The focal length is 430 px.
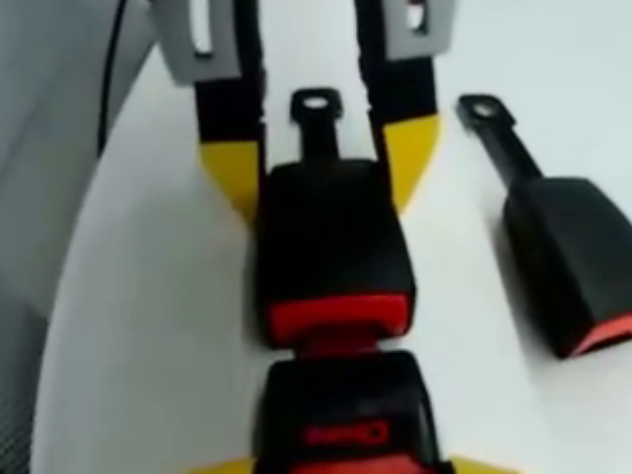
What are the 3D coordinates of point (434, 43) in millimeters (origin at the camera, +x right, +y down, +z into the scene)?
(38, -64, 127)

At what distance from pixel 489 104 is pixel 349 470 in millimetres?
207

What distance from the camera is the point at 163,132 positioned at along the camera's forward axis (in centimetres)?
23.1

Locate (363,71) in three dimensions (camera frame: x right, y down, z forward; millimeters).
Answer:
(16, -58, 141)

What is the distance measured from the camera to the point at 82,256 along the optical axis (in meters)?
0.18

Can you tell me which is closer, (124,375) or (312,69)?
(124,375)

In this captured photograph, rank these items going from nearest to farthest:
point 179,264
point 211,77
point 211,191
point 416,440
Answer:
1. point 416,440
2. point 211,77
3. point 179,264
4. point 211,191

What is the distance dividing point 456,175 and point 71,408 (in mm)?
197

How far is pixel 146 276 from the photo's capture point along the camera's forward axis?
17.2 cm

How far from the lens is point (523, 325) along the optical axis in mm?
149

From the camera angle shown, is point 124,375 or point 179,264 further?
point 179,264

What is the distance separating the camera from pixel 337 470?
9.9 centimetres

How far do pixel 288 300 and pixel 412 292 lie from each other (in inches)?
1.47

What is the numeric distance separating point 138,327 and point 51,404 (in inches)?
1.98

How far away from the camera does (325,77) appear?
9.97 inches

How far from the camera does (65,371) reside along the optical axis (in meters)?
0.15

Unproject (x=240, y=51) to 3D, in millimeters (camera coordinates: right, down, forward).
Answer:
(-24, -59, 125)

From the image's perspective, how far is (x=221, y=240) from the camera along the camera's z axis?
7.13 inches

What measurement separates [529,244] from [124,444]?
0.17 m

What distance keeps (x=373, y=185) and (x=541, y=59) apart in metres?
0.22

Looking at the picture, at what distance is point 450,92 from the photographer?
240mm

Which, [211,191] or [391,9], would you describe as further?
[211,191]

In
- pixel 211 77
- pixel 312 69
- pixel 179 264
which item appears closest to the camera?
pixel 211 77
